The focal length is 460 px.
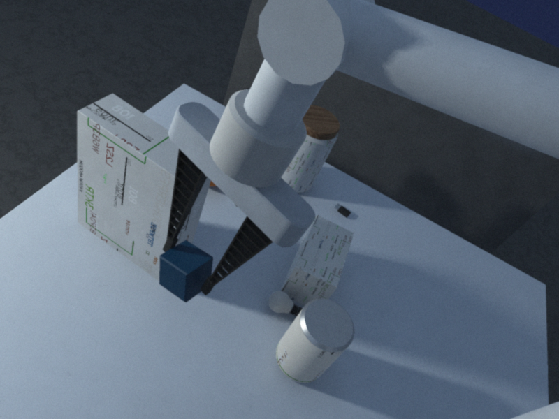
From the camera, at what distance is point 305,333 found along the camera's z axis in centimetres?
56.3

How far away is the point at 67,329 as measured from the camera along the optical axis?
0.584m

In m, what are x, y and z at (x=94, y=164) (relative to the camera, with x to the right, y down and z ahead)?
(-0.234, -0.057, 0.582)

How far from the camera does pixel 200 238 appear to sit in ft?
2.430

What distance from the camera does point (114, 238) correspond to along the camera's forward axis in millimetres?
662

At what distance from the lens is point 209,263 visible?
44.6 centimetres

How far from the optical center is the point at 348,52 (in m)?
0.252

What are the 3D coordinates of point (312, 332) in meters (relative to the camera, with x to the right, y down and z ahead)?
(0.041, 0.151, 0.564)

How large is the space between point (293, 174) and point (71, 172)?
37.6 centimetres

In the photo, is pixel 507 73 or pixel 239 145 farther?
pixel 239 145

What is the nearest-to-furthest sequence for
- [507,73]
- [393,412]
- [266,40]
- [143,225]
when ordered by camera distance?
[507,73], [266,40], [143,225], [393,412]

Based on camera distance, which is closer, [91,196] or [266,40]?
[266,40]

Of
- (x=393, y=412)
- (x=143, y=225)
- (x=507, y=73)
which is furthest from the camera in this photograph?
(x=393, y=412)

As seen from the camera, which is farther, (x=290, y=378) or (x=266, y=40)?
(x=290, y=378)

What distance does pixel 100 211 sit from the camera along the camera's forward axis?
639mm

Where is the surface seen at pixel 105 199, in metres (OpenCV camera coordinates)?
(-0.234, -0.014, 0.616)

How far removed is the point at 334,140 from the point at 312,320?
351mm

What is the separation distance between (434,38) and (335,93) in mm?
989

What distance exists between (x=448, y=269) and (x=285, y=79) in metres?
0.703

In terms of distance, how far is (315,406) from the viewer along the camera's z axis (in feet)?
2.031

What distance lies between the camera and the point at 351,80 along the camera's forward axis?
45.72 inches

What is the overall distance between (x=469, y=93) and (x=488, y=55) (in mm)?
21

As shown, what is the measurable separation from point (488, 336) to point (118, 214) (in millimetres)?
644
